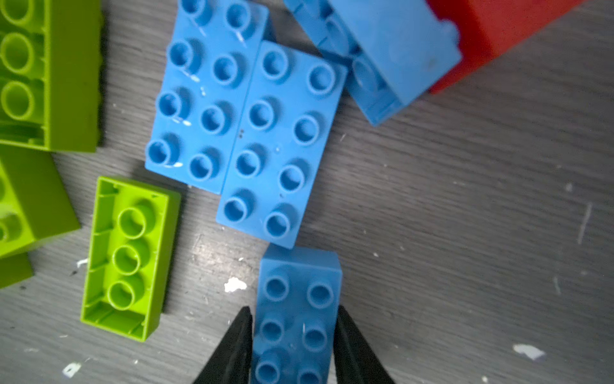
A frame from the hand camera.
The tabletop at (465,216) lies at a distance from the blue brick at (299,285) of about 0.076 metres.
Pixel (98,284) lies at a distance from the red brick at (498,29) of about 0.172 metres.
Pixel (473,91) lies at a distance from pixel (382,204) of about 0.056 metres.
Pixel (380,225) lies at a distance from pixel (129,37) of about 0.137 metres.
